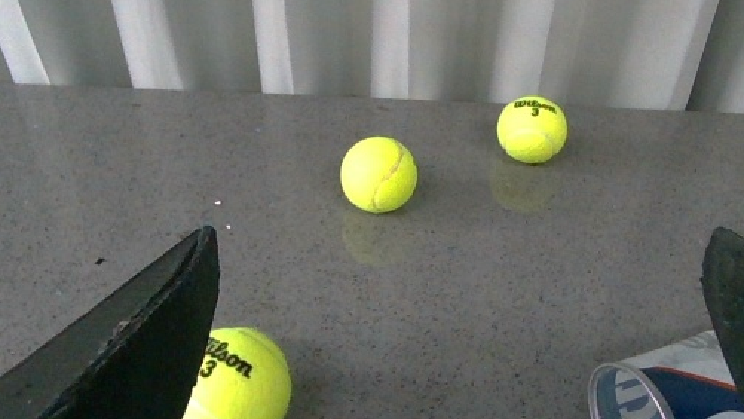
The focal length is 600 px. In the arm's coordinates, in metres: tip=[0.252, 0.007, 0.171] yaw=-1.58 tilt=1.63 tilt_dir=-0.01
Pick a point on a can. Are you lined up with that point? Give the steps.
Can: pixel (667, 412)
Spot straight below the gripper: below the image
Offset right in the image: about 0.114 m
Offset up in the image: about 0.097 m
Image right, in the arm's axes = (cos(yaw), sin(yaw)) = (cos(-1.58), sin(-1.58)) = (-0.009, -1.000)
Image up, in the arm's axes = (-sin(yaw), cos(yaw)) = (1.000, -0.009)
Move = offset right * image right + offset up * image up = 0.114 * (-0.009, -1.000) + 0.097 * (1.000, -0.009) = (0.096, -0.115) m
Goal = tip + move = (0.252, 0.007) + (0.096, -0.115) = (0.348, -0.108) m
Distance to move = sqrt(0.096^2 + (-0.115)^2) = 0.150 m
Lined up (within 0.02 m)? 0.150 >= 0.02, so no
